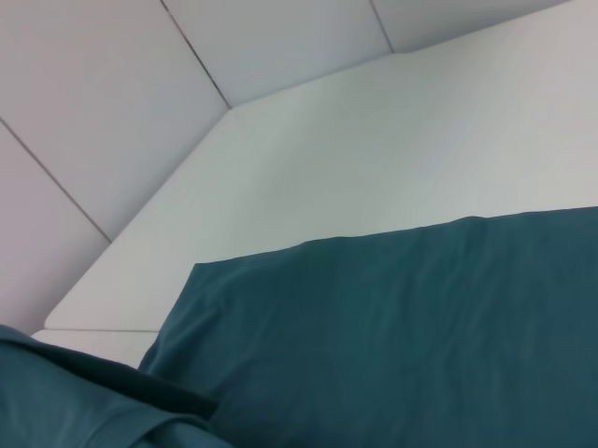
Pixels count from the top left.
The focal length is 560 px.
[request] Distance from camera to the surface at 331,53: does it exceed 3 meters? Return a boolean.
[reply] false
